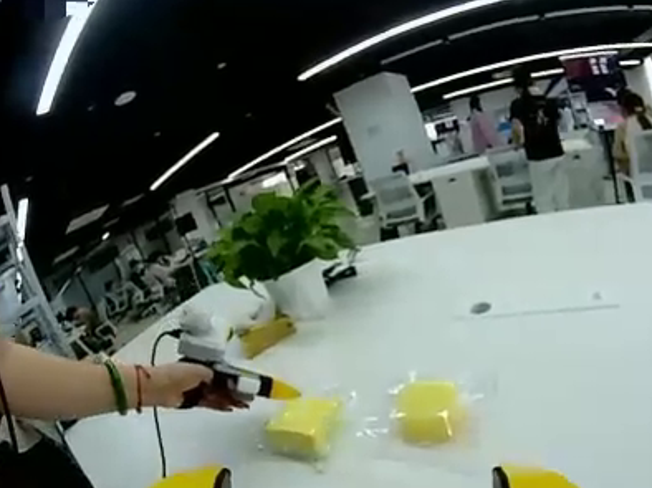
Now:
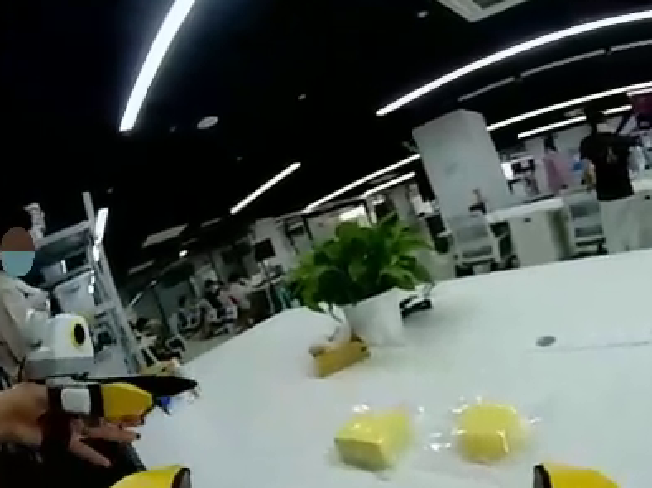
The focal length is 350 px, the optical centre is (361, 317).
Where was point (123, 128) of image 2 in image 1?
[39, 111]
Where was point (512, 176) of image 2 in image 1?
[435, 136]
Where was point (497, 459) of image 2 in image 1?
[440, 442]
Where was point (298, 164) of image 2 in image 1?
[217, 134]
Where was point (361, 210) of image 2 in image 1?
[282, 177]
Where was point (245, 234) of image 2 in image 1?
[167, 209]
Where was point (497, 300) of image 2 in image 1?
[425, 264]
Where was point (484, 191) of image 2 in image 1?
[407, 152]
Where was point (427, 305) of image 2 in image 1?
[352, 272]
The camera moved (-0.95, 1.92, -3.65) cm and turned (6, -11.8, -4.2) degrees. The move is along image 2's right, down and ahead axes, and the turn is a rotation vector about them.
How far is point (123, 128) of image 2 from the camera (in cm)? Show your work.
Same point in image 1: (39, 111)
Lens distortion: too large to triangulate
Depth ≈ 198.3 cm
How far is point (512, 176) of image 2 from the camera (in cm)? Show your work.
Same point in image 1: (435, 136)
Lens distortion: too large to triangulate
Depth ≈ 522.1 cm
